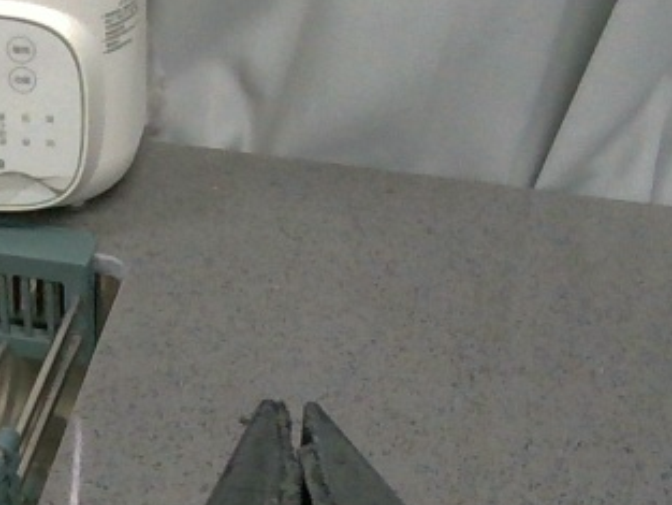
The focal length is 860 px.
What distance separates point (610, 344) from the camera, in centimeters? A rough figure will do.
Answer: 56
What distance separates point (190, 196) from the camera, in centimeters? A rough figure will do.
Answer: 64
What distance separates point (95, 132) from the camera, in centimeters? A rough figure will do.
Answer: 54
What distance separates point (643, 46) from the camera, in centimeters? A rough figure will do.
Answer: 67
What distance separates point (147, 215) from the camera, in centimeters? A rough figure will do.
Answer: 60
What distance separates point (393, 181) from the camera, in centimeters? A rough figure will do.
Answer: 71
